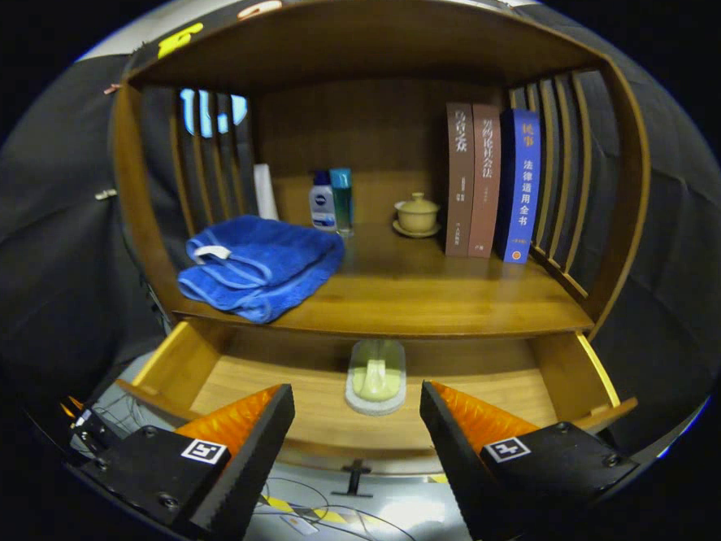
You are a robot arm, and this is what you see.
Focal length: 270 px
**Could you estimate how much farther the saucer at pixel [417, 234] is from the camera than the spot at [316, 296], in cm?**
approx. 14.3 cm

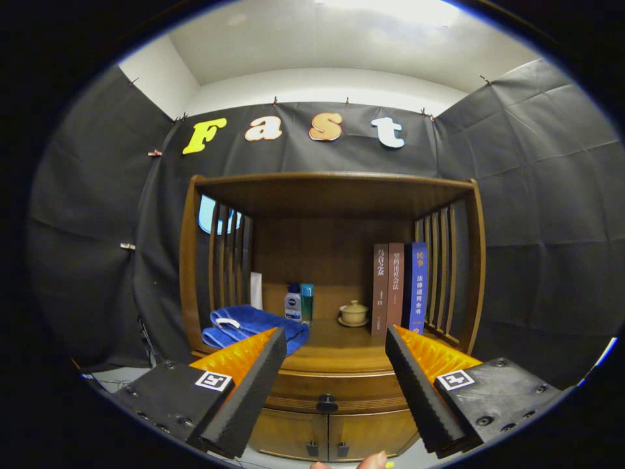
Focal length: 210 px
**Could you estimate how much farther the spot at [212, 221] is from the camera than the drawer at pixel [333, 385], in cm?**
approx. 20.2 cm

